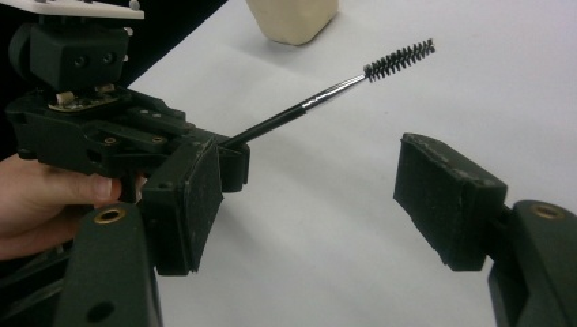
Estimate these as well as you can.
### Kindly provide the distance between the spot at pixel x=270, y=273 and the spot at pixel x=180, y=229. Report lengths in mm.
150

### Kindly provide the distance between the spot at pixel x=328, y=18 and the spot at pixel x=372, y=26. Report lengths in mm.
52

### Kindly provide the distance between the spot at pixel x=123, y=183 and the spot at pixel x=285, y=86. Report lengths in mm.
198

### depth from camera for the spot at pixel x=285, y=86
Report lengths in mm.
316

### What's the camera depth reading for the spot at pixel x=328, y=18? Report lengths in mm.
340

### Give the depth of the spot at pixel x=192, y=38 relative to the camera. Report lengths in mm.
467

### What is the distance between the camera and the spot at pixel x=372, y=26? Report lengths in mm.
320

